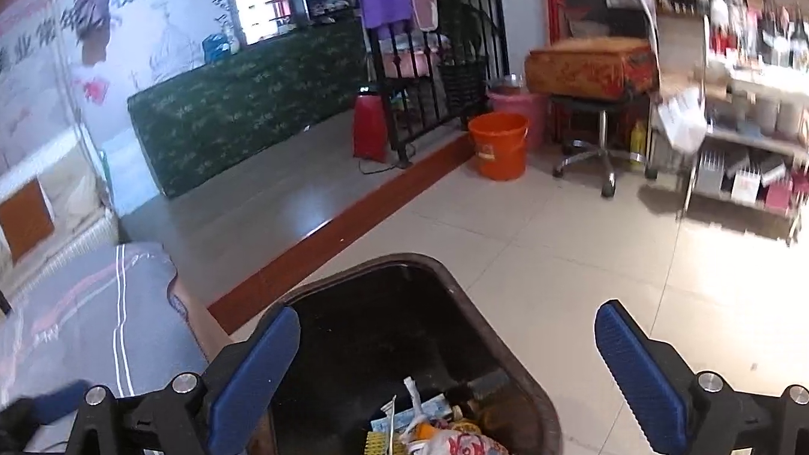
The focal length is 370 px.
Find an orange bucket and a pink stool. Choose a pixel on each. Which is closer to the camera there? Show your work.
Orange bucket: at (499, 136), depth ≈ 161.4 cm
Pink stool: at (532, 107), depth ≈ 181.9 cm
Comparison: 161.4 < 181.9
Closer: orange bucket
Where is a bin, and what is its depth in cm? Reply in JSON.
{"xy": [386, 320], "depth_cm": 41.1}
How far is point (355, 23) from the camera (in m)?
2.680
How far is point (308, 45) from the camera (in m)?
2.438
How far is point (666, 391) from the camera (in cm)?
6.5
